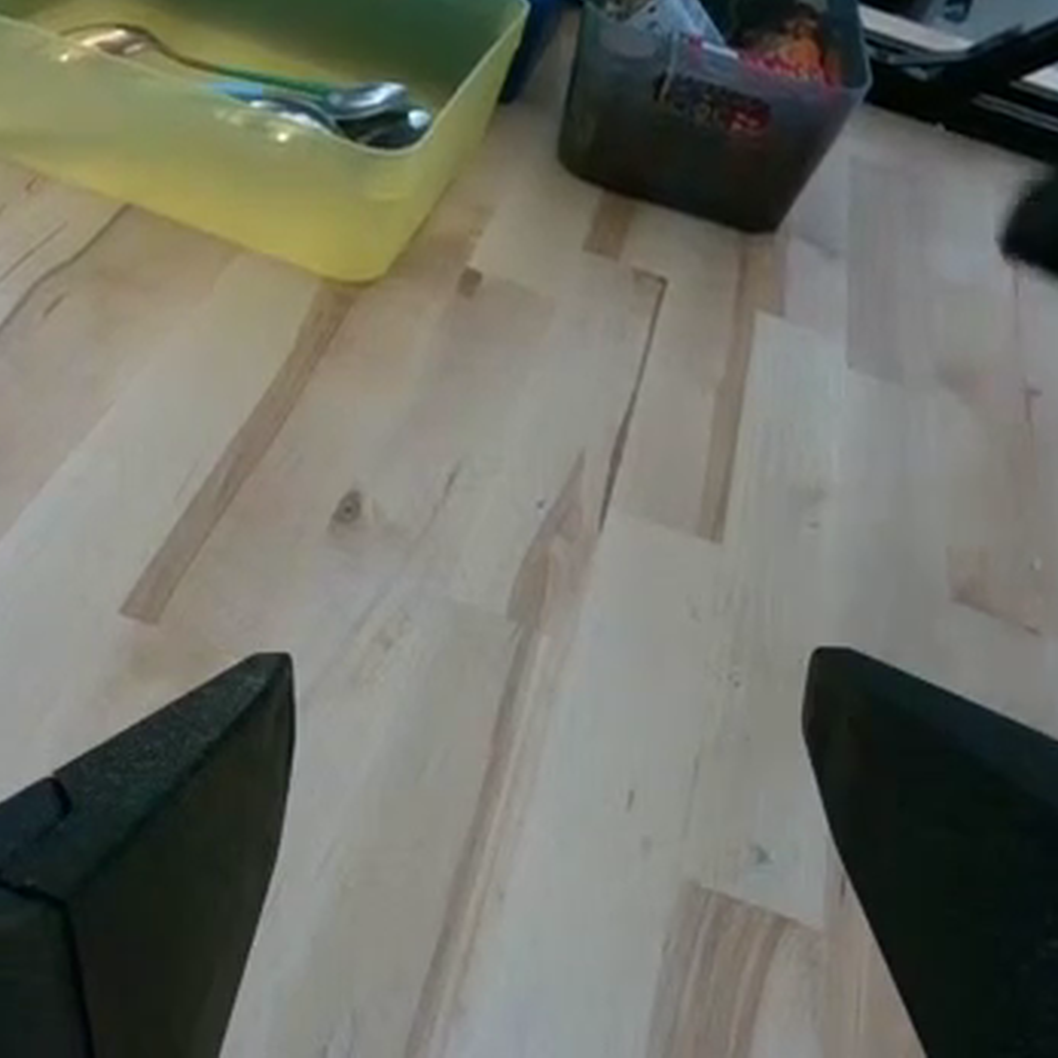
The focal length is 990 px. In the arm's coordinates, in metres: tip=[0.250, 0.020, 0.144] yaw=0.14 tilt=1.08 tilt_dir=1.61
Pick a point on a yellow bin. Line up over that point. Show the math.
Yellow bin: pixel (114, 123)
Spot straight below the gripper: (380, 1049)
Error right in the image ≈ -0.129 m
Error up in the image ≈ 0.314 m
Image right, in the arm's axes = (cos(yaw), sin(yaw)) = (cos(0.14), sin(0.14)) = (0.990, 0.140)
Image up, in the arm's axes = (-sin(yaw), cos(yaw)) = (-0.140, 0.990)
Move = error right × image right + error up × image up = -0.129 × (0.990, 0.140) + 0.314 × (-0.140, 0.990) = (-0.172, 0.293) m
Target = tip + move = (0.250, 0.020) + (-0.172, 0.293) = (0.078, 0.313) m
Length of the move = √((-0.172)² + 0.293²) = 0.340 m
Lined up already (within 0.02 m)? 0.340 ≥ 0.02, so no
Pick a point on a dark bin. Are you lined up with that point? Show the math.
Dark bin: pixel (724, 163)
Spot straight below the gripper: (380, 1049)
Error right in the image ≈ 0.140 m
Error up in the image ≈ 0.387 m
Image right, in the arm's axes = (cos(yaw), sin(yaw)) = (cos(0.14), sin(0.14)) = (0.990, 0.140)
Image up, in the arm's axes = (-sin(yaw), cos(yaw)) = (-0.140, 0.990)
Move = error right × image right + error up × image up = 0.140 × (0.990, 0.140) + 0.387 × (-0.140, 0.990) = (0.084, 0.403) m
Target = tip + move = (0.250, 0.020) + (0.084, 0.403) = (0.334, 0.423) m
Length of the move = √(0.084² + 0.403²) = 0.412 m
Lined up (within 0.02 m)? 0.412 ≥ 0.02, so no
